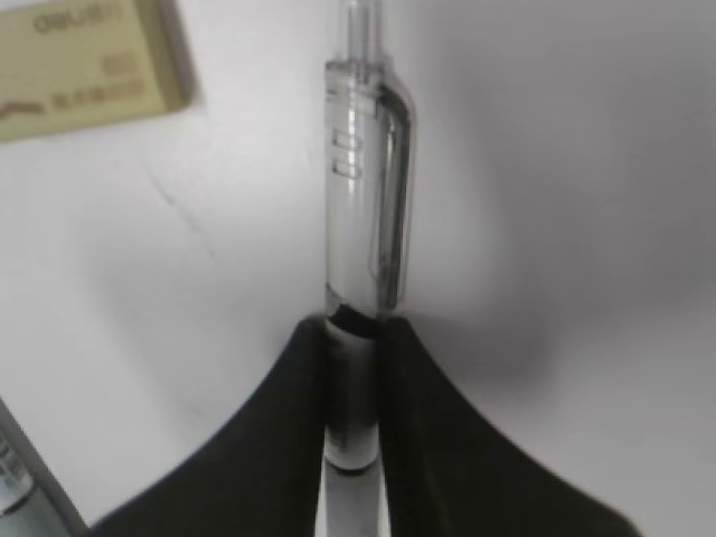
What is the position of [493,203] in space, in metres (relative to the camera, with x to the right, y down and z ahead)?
(0.026, -0.009, 0.107)

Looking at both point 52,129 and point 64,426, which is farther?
point 64,426

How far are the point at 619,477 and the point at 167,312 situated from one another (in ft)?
0.362

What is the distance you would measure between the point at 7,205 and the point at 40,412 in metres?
0.048

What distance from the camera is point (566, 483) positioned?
2.56 inches

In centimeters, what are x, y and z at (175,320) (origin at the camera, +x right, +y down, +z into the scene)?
(-3.9, 1.6, 11.6)

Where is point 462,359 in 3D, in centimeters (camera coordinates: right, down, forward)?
(2.2, 2.5, 12.0)

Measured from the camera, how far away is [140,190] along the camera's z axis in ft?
0.350

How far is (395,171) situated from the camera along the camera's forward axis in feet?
0.333

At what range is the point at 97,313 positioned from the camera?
0.116m

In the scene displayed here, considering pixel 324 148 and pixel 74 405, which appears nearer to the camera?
pixel 324 148

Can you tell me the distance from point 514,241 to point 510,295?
0.012 m

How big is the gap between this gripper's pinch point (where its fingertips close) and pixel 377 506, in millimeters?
35

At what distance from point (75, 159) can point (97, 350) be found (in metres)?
0.042

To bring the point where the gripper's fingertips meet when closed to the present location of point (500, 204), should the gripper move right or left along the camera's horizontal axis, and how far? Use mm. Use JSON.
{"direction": "right", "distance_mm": 29}

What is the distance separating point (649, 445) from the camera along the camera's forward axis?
127 millimetres

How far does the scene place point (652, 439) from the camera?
127 millimetres

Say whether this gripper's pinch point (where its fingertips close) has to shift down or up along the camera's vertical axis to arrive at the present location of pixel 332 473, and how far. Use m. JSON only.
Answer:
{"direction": "down", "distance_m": 0.025}

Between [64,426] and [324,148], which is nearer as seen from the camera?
[324,148]

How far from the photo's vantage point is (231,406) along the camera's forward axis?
124 mm

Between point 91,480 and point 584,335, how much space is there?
11.8cm

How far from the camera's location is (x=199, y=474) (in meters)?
0.067

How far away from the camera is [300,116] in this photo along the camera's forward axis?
0.334 ft

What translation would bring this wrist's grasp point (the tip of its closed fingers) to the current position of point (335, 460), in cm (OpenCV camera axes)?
(-0.4, 2.1, -0.2)

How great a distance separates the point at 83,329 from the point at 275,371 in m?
0.050
